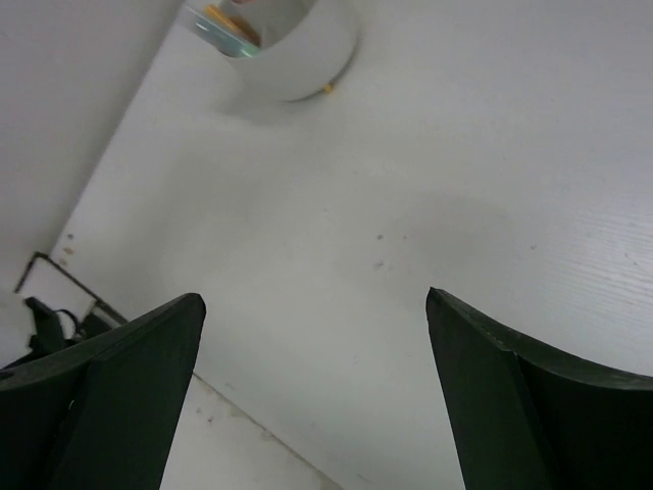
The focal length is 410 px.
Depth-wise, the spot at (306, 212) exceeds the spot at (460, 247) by 8.7 centimetres.
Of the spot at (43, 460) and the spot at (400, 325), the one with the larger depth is the spot at (400, 325).
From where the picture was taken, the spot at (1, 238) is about 60.9 centimetres away.
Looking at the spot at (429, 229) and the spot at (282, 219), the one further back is the spot at (282, 219).
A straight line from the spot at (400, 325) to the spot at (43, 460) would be 29.9 centimetres long.
